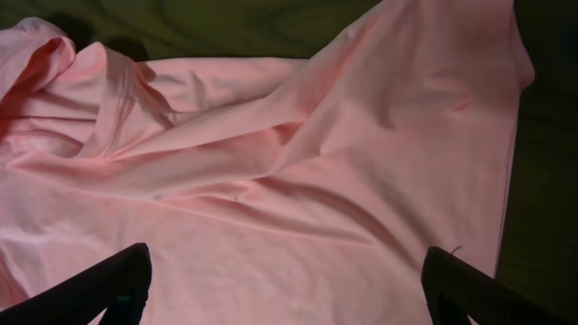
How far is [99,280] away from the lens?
0.231 ft

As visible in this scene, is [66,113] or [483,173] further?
[66,113]

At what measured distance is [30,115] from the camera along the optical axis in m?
0.315

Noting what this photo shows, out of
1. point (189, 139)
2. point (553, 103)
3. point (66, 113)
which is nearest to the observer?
point (553, 103)

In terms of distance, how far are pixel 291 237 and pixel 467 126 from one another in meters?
0.158

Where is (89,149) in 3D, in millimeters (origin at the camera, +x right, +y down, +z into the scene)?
(-202, -13, 297)

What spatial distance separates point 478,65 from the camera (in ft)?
0.683

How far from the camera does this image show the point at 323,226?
0.240 meters

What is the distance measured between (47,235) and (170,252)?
15.3cm

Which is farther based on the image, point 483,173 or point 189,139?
point 189,139

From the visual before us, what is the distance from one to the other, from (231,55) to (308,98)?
0.079 metres

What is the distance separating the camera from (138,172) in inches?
11.14

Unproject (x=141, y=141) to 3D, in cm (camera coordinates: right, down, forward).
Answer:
(-14.1, -2.1, 28.1)

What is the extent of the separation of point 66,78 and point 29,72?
3.6 cm

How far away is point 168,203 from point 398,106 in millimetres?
217

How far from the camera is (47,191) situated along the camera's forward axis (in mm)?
313

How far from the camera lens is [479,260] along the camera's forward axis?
0.213 m

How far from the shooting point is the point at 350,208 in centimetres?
23.5

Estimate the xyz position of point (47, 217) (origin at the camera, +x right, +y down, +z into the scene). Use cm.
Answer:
(-26.0, 5.9, 31.4)

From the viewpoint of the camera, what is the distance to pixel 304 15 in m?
0.238

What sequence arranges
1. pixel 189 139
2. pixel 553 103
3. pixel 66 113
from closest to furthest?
pixel 553 103
pixel 189 139
pixel 66 113

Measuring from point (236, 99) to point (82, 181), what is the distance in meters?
0.187
